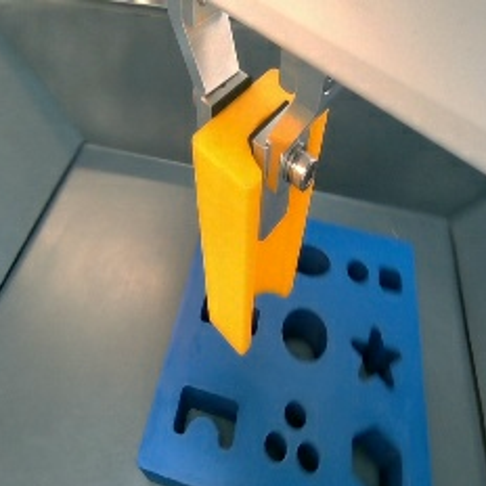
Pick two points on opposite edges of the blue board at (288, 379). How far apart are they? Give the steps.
Actual size ≈ 23.3 cm
Opposite edges: (160, 379), (422, 379)
Size in the image = 422 - 160 = 262 px
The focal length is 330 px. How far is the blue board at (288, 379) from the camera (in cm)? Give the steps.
Distance = focal length × actual size / size in the image = 330 × 23.3 / 262 = 29.3 cm
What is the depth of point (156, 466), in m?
0.259
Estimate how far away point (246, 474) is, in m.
0.256
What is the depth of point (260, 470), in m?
0.257
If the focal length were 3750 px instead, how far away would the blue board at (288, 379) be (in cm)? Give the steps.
Distance = focal length × actual size / size in the image = 3750 × 23.3 / 262 = 333.5 cm
